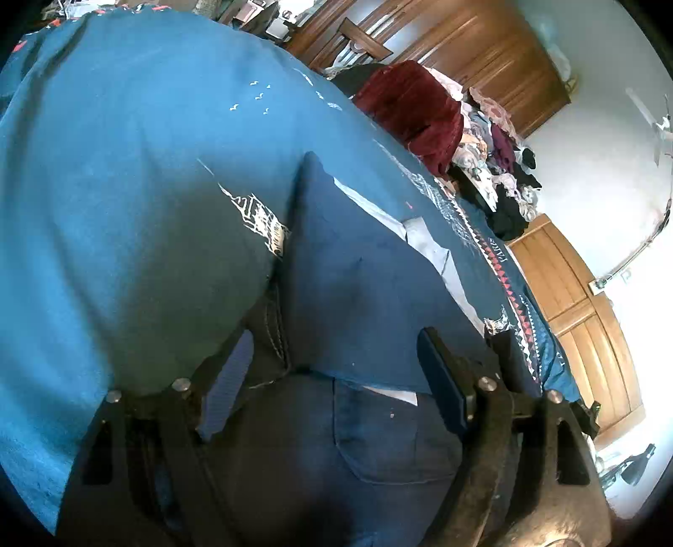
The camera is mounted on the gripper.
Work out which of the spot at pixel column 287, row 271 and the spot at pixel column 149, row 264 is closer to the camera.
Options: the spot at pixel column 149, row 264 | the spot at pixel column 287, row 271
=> the spot at pixel column 149, row 264
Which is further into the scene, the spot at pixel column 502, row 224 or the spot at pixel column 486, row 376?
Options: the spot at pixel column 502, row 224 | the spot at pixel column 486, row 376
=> the spot at pixel column 502, row 224
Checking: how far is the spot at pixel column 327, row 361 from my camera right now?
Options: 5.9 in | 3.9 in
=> 5.9 in
